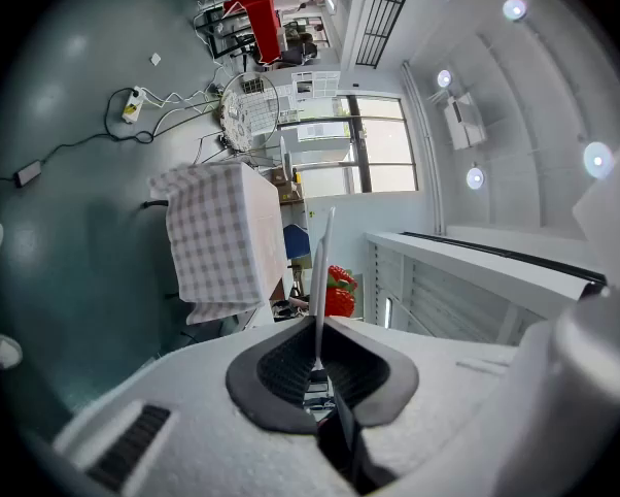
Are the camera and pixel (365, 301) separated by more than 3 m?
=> yes
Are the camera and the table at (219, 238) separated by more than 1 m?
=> no
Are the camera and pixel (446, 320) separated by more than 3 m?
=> no
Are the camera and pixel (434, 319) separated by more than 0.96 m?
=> yes
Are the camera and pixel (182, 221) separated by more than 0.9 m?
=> no
